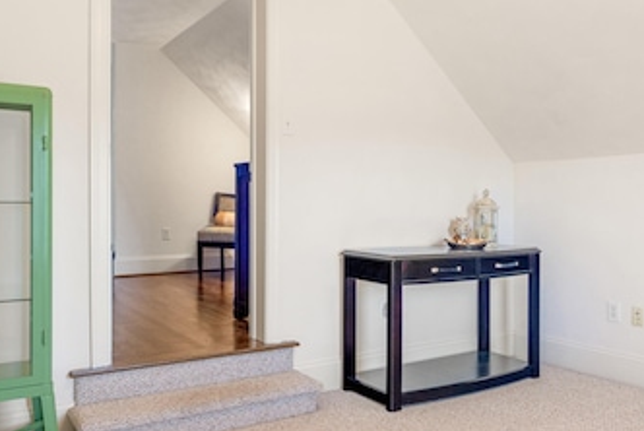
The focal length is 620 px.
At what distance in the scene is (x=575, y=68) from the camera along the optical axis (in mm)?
3275

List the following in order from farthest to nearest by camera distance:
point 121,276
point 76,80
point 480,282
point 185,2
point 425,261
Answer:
point 121,276 → point 185,2 → point 480,282 → point 425,261 → point 76,80

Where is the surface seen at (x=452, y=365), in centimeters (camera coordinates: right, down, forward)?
(77, 89, 366)

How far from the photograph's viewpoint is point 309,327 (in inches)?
132

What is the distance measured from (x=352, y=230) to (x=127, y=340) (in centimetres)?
138

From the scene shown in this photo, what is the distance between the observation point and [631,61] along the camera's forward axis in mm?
3043

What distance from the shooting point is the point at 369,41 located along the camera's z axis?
3.58 metres

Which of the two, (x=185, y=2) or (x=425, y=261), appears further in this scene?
(x=185, y=2)

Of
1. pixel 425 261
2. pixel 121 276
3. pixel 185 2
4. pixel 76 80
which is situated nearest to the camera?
pixel 76 80

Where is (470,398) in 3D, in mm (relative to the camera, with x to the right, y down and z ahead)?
(784, 969, 3271)

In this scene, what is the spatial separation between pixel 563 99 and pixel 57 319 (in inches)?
112

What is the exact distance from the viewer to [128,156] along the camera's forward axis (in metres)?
6.52

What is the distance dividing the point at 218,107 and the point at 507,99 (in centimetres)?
396

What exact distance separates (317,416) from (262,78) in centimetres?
174

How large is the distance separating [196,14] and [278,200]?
8.76 feet

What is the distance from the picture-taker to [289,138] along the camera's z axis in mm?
3295

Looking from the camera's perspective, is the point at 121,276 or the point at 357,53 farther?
the point at 121,276

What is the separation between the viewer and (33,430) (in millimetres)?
2359

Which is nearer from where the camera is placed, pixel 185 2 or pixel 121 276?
pixel 185 2

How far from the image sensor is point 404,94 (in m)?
3.73

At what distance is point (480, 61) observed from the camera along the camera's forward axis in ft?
11.9

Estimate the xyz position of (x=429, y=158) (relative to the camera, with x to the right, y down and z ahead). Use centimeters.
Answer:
(66, -35, 383)

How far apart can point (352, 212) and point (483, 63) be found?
3.79 ft
